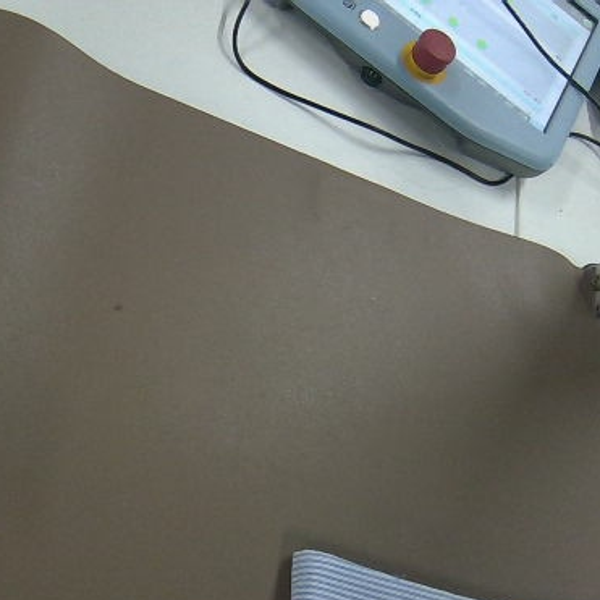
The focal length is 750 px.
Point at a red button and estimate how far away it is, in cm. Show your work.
Location: (434, 52)
Edges: (418, 65), (448, 36)
Size in the image = √((448 − 418)² + (65 − 36)²) = 42 px
True size ≈ 2.9 cm
Distance from the camera = focal length × true size / size in the image = 750 × 2.9 / 42 = 51.8 cm
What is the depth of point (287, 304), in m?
0.341
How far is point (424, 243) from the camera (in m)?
0.383
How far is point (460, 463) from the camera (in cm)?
34.7
